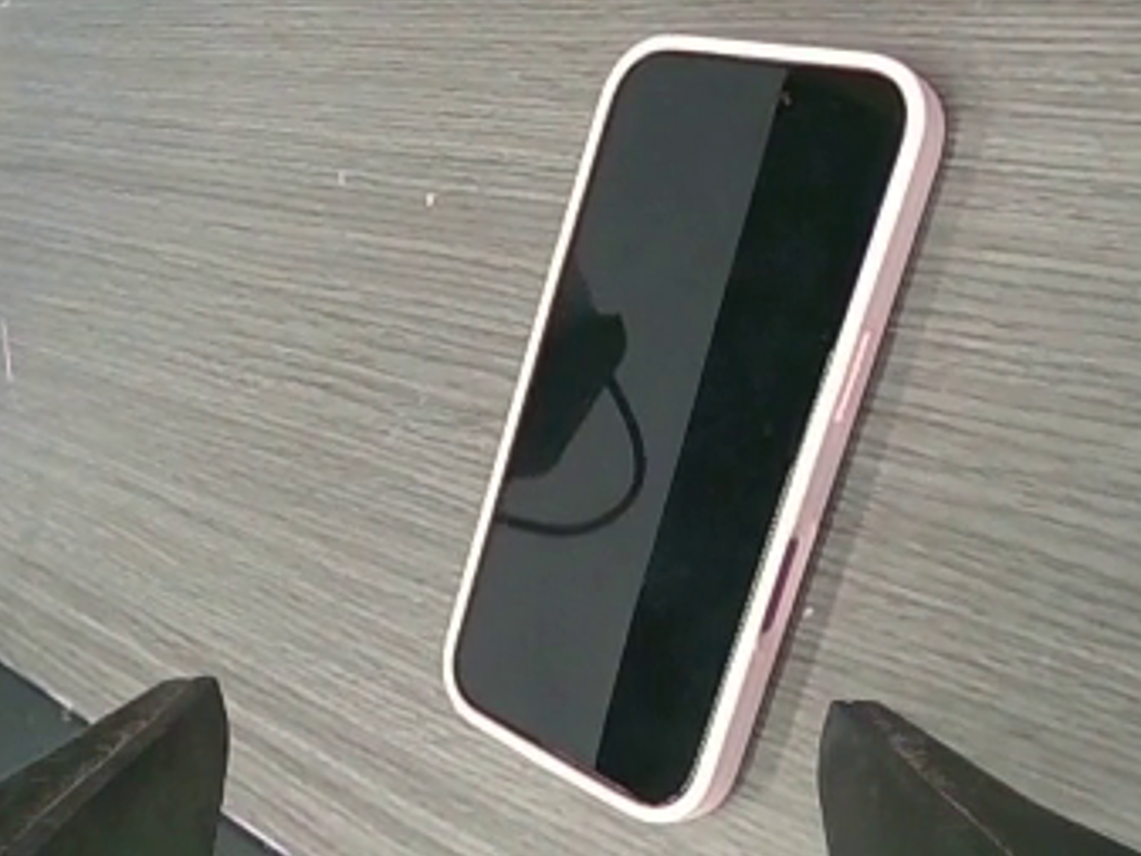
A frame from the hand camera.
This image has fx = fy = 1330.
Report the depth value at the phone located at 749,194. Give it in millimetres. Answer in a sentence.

The z-distance from the camera to the phone located at 749,194 is 251 mm.

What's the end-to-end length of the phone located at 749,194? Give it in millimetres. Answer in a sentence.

Taking its longest dimension, the phone located at 749,194 measures about 149 mm.

